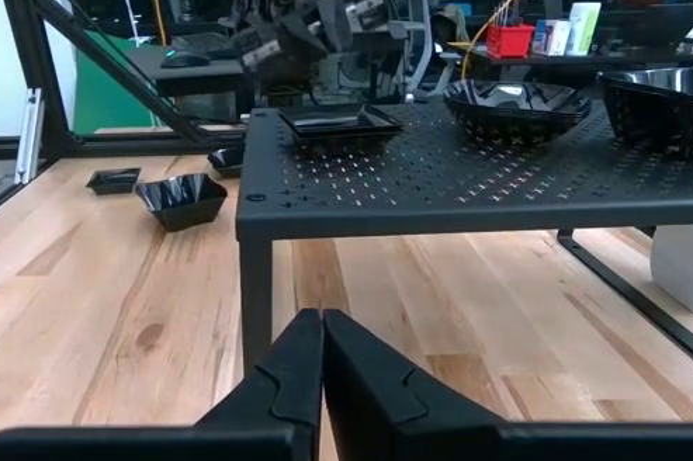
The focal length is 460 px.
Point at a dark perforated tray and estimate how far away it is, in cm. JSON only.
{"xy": [429, 184], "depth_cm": 22.1}
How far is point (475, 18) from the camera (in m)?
3.265
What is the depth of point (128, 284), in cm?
39.7
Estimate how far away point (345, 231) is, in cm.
19.6
